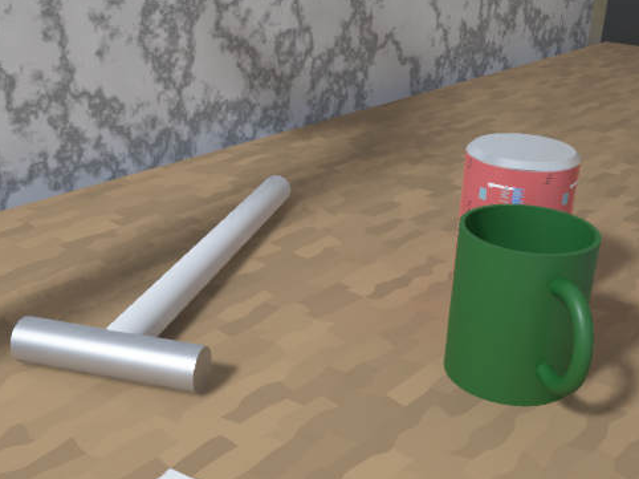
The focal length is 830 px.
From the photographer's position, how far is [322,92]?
1.076m

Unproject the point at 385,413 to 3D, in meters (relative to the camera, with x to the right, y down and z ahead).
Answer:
(0.036, 0.094, 0.447)

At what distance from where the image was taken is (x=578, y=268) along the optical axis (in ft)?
1.409

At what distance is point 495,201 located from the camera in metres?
0.522

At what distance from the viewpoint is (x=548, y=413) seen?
1.479 ft

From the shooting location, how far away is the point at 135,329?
18.82 inches

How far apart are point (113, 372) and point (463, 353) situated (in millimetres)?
195

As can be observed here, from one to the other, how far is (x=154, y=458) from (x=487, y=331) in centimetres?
18.6

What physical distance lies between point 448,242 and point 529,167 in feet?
0.569

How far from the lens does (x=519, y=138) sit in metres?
0.557

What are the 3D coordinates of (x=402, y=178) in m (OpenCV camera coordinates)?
(0.082, -0.060, 0.821)

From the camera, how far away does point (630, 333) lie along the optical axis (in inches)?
21.20

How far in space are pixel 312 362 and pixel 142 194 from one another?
1.060 feet

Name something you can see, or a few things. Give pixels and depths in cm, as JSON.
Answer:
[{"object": "hammer", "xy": [151, 313], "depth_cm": 49.6}]

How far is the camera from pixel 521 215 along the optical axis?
0.492 meters
